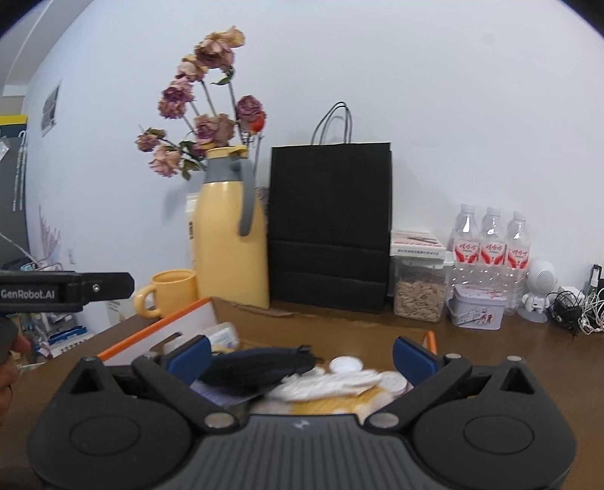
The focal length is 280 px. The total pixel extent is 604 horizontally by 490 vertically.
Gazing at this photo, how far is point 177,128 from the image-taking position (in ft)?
2.403

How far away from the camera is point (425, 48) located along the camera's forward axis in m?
0.444

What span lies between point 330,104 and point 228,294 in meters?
0.481

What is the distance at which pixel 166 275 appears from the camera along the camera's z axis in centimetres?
54.0

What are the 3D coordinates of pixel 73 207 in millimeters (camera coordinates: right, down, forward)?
(-1210, -344, 1081)

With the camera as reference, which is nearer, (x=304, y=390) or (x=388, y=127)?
(x=304, y=390)

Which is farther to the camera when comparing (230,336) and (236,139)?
(236,139)

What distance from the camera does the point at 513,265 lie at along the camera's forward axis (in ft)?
1.522

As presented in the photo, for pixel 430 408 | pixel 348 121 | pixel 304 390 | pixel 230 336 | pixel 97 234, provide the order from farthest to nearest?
pixel 97 234 → pixel 348 121 → pixel 230 336 → pixel 304 390 → pixel 430 408

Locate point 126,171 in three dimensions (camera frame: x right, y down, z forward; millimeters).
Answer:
(-672, -383, 862)

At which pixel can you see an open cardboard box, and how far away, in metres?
(181, 320), 0.363 metres

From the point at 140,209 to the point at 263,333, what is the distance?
0.772m

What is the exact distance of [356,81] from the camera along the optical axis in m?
0.531

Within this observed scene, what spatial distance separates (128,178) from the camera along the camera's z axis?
34.05 inches

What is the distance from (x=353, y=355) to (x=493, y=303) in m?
0.300

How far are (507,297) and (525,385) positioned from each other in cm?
55.7

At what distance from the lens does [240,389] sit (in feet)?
0.685

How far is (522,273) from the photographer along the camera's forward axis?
46.0 centimetres

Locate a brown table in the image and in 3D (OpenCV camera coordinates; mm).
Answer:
(491, 351), at (311, 131, 375)
